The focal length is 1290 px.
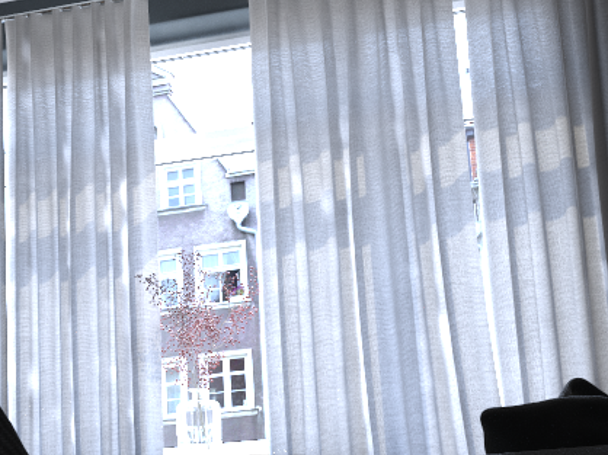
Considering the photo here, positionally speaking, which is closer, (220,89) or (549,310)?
(549,310)

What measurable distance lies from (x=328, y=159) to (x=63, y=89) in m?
1.21

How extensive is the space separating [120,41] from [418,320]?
5.84 feet

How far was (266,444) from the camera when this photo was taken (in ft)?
17.3

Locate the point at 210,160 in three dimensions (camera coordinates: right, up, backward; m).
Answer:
(-0.41, 0.29, -5.65)

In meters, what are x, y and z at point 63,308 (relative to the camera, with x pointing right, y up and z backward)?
(-0.97, -0.33, -5.23)

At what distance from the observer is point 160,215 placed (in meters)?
5.66

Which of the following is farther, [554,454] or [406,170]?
[406,170]

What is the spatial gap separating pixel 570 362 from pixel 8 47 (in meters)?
2.76

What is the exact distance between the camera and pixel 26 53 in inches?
219

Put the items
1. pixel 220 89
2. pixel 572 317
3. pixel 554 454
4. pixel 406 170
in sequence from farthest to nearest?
pixel 220 89
pixel 406 170
pixel 572 317
pixel 554 454

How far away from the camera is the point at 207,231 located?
18.3ft

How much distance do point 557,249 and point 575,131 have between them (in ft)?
1.47

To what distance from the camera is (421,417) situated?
4691 mm

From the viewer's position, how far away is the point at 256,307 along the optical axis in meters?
5.45

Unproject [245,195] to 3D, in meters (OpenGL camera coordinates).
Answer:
(-0.25, 0.14, -5.57)

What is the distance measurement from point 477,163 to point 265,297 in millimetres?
969

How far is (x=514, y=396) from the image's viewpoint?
15.3 ft

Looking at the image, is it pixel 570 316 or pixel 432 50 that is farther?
pixel 432 50

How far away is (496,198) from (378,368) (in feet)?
2.55

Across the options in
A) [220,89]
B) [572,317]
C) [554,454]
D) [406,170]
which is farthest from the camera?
[220,89]

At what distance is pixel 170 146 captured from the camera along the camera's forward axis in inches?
224

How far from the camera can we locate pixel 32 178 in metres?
5.45
